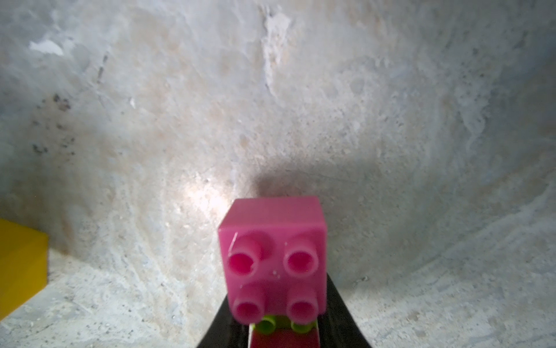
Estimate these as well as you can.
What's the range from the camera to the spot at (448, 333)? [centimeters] 10.8 cm
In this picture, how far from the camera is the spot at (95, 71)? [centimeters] 7.2 cm
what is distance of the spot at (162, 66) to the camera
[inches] 2.8 in
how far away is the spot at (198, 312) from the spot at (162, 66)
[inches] 4.4 in
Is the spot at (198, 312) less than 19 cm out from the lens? yes
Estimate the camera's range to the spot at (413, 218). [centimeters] 8.8 cm
